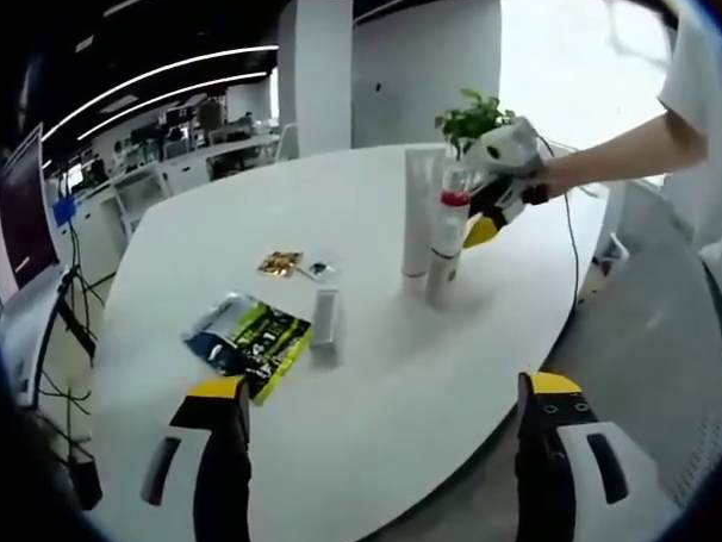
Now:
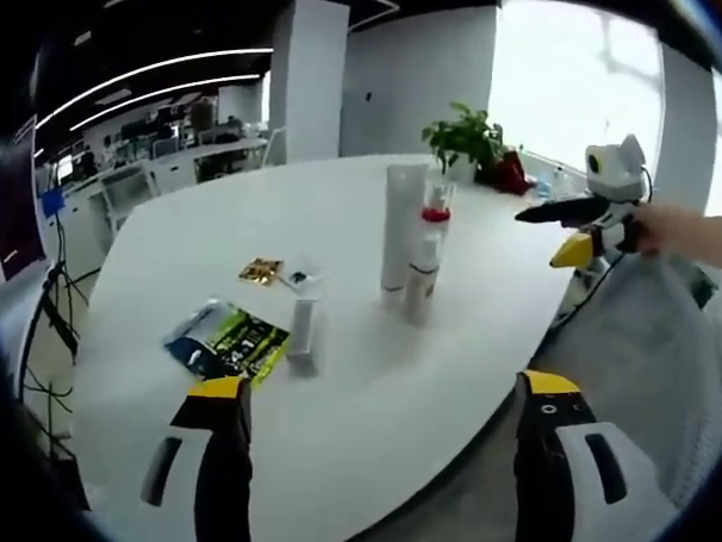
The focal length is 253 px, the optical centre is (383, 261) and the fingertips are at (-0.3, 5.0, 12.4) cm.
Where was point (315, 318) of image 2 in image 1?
[337, 307]
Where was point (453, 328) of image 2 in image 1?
[476, 310]
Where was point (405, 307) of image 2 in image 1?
[428, 293]
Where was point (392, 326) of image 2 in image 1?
[415, 312]
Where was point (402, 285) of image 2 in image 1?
[424, 270]
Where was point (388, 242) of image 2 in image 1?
[409, 228]
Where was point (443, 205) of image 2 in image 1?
[463, 189]
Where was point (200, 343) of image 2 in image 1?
[221, 338]
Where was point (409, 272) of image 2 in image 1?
[430, 257]
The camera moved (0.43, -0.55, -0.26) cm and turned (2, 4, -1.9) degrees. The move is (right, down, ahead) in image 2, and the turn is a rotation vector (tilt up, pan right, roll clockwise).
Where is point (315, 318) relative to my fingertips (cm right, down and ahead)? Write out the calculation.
In image 1: (337, 307)
Lens distortion: small
Corrected for the turn = (337, 307) rotated by (-2, -4, 1.9) degrees = (316, 315)
Shift in y = 315 - 318 = -3 px, too small to triangulate
Estimated depth: about 31.5 cm
Right of the camera: about -8.8 cm
Down from the camera: about 7.4 cm
Offset = (right, down, depth) - fingertips = (-8.8, 7.4, 31.5) - (-0.3, 5.0, 12.4) = (-8.5, 2.4, 19.1) cm
Would closing now pinch that exact spot? no
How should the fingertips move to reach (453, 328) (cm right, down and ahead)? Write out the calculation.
In image 1: (476, 310)
Lens distortion: small
Corrected for the turn = (476, 310) rotated by (-2, -4, 1.9) degrees = (455, 321)
Shift in y = 321 - 328 = -7 px, too small to triangulate
Estimated depth: about 32.0 cm
Right of the camera: about 9.4 cm
Down from the camera: about 8.8 cm
Offset = (right, down, depth) - fingertips = (9.4, 8.8, 32.0) - (-0.3, 5.0, 12.4) = (9.7, 3.8, 19.6) cm
Would closing now pinch that exact spot? no
